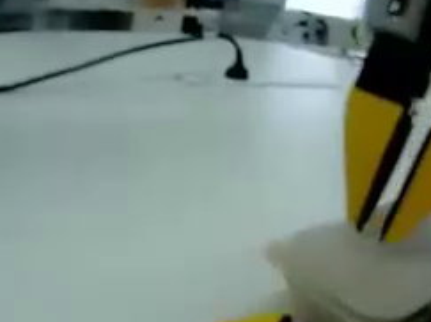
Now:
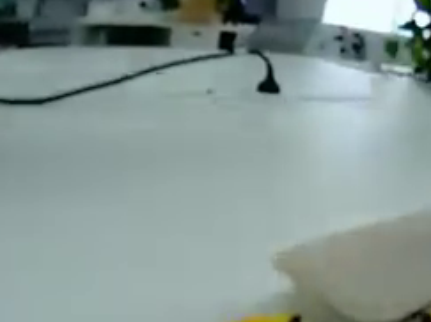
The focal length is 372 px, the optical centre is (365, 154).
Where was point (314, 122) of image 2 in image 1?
[284, 109]
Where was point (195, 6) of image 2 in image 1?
out of view
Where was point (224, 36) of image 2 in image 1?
[186, 21]
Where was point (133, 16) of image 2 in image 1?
[97, 0]
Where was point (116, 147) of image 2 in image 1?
[84, 137]
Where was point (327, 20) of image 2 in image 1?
[290, 5]
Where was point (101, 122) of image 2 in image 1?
[68, 111]
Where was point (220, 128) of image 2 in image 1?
[190, 115]
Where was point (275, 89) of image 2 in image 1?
[244, 75]
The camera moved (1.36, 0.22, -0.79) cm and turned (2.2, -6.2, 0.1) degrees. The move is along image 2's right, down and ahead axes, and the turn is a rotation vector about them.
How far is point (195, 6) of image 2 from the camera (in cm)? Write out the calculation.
In image 1: out of view, so can't triangulate
Estimated depth ≈ 255.6 cm
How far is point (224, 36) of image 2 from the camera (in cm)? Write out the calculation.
In image 1: (186, 21)
Lens distortion: too large to triangulate
Estimated depth ≈ 276.9 cm
